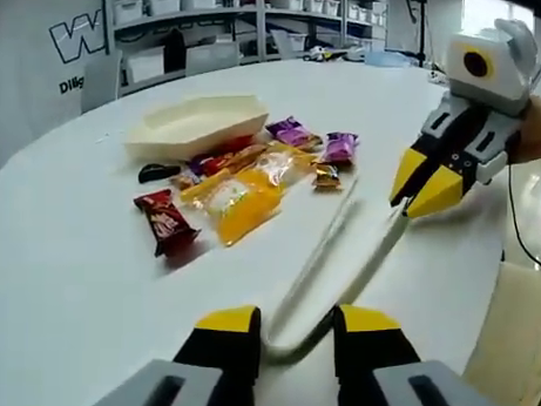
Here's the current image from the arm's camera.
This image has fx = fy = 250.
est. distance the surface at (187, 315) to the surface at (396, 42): 5344 millimetres
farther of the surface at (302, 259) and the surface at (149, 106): The surface at (149, 106)
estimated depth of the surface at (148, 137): 348 millimetres
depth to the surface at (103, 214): 209 millimetres
